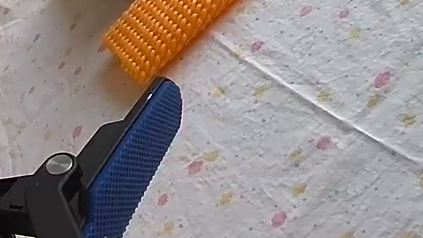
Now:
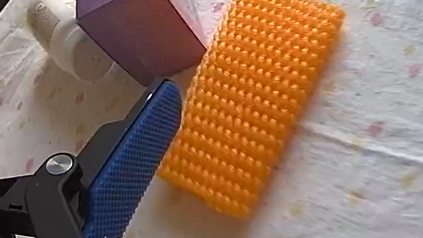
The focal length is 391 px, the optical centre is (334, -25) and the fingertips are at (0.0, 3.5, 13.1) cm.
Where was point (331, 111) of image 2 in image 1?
[233, 26]
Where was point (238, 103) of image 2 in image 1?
[168, 3]
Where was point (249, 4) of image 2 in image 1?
out of view
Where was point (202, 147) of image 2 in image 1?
[134, 27]
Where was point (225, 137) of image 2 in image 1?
[151, 24]
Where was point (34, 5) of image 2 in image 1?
out of view
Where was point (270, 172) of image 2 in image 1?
[173, 58]
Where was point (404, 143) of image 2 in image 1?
[270, 62]
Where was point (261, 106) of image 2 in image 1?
[181, 8]
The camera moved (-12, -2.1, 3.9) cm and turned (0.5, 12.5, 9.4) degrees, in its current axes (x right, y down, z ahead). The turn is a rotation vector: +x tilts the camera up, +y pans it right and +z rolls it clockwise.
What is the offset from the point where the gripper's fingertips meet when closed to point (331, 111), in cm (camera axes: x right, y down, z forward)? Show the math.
Match in image 1: (233, 26)
Lens distortion: small
Corrected for the turn = (233, 26) rotated by (-0.5, -12.5, -9.4) degrees = (146, 58)
Parallax in x = 146 - 331 = -185 px
Pixels from centre = 146 - 334 = -188 px
Depth = (focal length * move right - pixels from centre * move ahead) / parallax = (391 * (-12) - (-188) * 3.9) / (-185) = (-4692 - (-733.2)) / (-185) = -3958.8 / (-185) = 21.4 cm
Right of the camera ~ -0.1 cm
Down from the camera ~ 7.7 cm
From the fingertips = (right, down, depth) - fingertips = (-0.1, 7.7, 21.4) - (0.0, 3.5, 13.1) = (-0.1, 4.2, 8.3) cm
Is that point where the fingertips would close? no
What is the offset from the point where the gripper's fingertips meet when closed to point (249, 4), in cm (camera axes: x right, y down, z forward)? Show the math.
Match in image 1: out of view, so can't triangulate
Depth by eye ~ 23.5 cm
Right of the camera = (x - centre x) * depth / focal length = (249 - 334) * 23.5 / 391 = -5.1 cm
Down from the camera = (y - centre y) * depth / focal length = (4 - (-25)) * 23.5 / 391 = 1.7 cm
From the fingertips = (right, down, depth) - fingertips = (-5.1, 1.7, 23.5) - (0.0, 3.5, 13.1) = (-5.1, -1.8, 10.4) cm
Is that point where the fingertips would close? no
